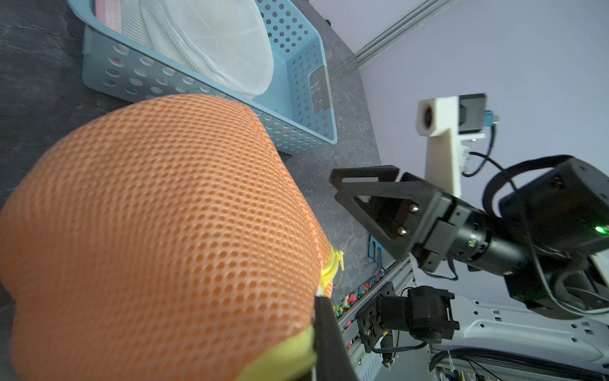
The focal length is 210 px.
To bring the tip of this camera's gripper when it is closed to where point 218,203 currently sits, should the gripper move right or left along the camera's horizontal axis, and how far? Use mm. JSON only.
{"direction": "left", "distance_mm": 30}

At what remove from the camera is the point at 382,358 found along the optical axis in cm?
45.8

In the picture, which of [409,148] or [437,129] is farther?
[409,148]

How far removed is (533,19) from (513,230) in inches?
28.30

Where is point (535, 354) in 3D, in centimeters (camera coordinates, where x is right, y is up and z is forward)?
(59.2, -40.3, 55.2)

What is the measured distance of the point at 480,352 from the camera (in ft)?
2.01

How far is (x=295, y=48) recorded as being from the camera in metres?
0.40

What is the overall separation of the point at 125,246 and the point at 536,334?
512 mm

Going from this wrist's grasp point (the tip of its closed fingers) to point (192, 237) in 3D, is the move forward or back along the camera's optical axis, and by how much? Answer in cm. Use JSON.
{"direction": "back", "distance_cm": 3.2}

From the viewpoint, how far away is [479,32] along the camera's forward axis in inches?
24.67

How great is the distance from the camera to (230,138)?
9.1 centimetres

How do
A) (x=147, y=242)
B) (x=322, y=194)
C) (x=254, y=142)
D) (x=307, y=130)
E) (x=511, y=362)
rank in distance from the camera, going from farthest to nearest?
1. (x=511, y=362)
2. (x=322, y=194)
3. (x=307, y=130)
4. (x=254, y=142)
5. (x=147, y=242)

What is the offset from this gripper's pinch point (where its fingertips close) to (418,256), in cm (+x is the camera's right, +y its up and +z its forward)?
(9.1, -0.2, 8.1)

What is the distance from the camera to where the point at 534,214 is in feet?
0.53

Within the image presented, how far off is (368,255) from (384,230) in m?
0.38

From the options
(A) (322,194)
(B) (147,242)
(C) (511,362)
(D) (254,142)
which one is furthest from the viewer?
(C) (511,362)

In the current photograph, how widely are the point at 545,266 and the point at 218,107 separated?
280mm

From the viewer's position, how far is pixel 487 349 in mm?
610

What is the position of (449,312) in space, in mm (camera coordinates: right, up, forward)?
(251, -206, 378)

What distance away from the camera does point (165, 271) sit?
2.40 inches

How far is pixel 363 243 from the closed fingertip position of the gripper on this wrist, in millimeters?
448

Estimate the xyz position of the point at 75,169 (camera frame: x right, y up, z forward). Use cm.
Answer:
(-7.8, 0.6, 7.2)

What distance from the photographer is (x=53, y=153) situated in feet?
0.24

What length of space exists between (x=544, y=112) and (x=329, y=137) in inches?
23.85

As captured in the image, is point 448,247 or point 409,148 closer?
point 448,247

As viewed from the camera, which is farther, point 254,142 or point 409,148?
point 409,148

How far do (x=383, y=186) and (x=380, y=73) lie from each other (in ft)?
2.54
